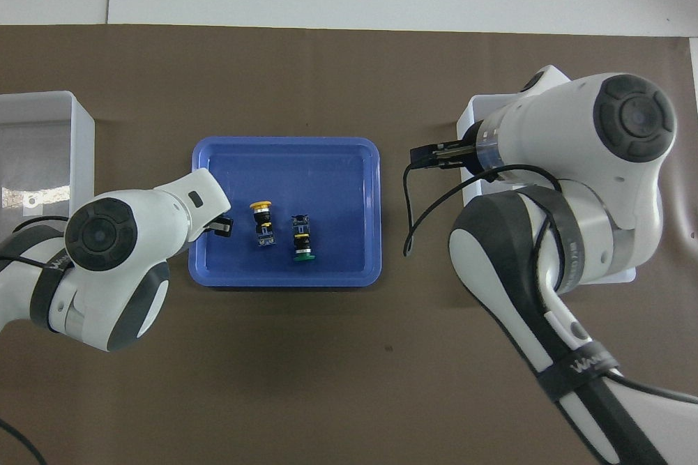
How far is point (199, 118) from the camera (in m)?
0.90
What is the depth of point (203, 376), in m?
0.84
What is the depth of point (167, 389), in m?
0.83
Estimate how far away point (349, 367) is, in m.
0.85
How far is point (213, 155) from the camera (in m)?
0.89
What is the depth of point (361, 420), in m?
0.83
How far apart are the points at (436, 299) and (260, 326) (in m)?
0.32
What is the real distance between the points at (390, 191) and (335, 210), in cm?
10.9
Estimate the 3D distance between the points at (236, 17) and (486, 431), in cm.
89.2
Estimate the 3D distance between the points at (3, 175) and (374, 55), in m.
0.74
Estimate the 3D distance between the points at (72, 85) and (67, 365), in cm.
51.3
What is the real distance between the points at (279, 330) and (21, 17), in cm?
78.6
